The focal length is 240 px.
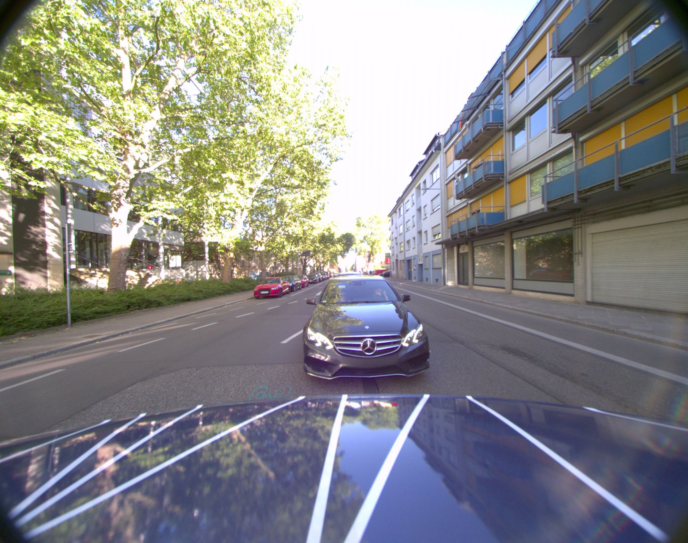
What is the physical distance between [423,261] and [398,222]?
1553cm

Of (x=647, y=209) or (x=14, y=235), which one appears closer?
(x=647, y=209)

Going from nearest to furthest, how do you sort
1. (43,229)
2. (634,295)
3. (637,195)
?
1. (637,195)
2. (634,295)
3. (43,229)

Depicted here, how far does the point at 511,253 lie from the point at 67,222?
26739 millimetres

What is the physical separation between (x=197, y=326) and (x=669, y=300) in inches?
557

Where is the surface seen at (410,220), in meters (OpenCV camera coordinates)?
(8.99, -7.41, 33.37)

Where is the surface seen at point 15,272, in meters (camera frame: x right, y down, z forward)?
(-16.60, -0.10, 12.18)

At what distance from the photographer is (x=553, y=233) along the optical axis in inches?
403

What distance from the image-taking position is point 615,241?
791 centimetres

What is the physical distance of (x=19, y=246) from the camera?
12353 millimetres

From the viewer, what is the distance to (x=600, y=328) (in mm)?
6396

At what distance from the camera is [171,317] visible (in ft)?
32.8

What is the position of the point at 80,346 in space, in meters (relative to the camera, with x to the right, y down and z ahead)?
(-6.88, 1.87, 6.28)

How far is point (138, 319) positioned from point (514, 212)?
1788 cm

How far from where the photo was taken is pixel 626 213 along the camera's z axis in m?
7.54

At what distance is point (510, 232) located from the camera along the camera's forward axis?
12.8 m

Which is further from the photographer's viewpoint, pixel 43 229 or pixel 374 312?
pixel 43 229

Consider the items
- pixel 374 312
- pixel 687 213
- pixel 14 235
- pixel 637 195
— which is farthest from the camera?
pixel 14 235

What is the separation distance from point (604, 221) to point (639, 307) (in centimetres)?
293

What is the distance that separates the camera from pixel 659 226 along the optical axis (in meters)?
6.75

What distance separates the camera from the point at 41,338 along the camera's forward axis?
6.80 metres

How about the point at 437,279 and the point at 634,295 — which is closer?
the point at 634,295

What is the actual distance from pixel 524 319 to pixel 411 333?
7005 mm
